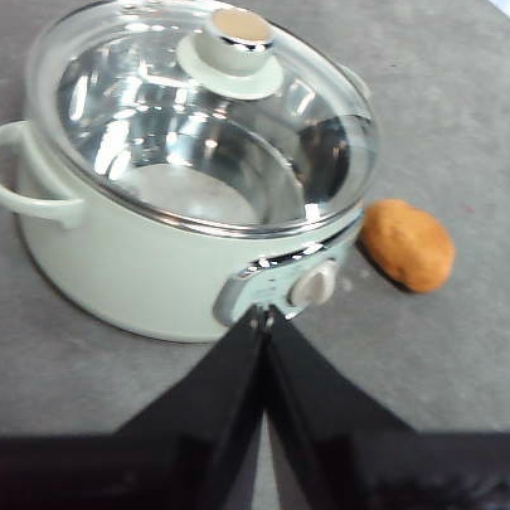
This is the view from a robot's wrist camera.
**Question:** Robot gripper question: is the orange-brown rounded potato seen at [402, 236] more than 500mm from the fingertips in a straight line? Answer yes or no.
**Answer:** No

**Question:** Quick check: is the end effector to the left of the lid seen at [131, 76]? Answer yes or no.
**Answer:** No

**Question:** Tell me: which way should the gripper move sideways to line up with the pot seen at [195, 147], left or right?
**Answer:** Left

